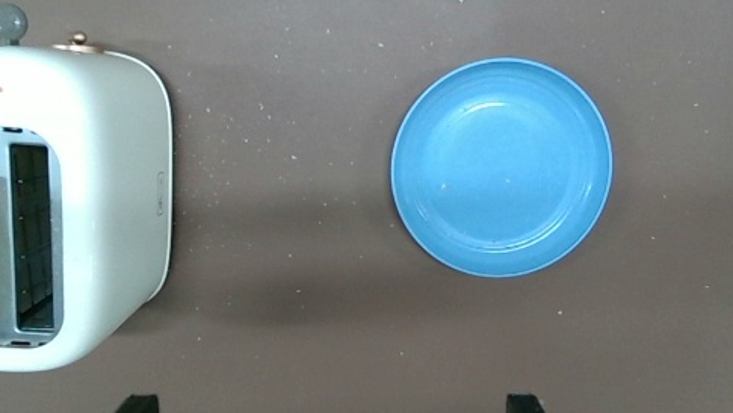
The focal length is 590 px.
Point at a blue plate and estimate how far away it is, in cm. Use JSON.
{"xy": [504, 165], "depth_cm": 53.9}
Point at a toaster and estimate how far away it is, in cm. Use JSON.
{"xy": [95, 209], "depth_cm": 38.7}
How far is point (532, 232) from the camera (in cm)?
54.8
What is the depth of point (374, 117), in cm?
53.7
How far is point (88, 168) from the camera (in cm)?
38.1
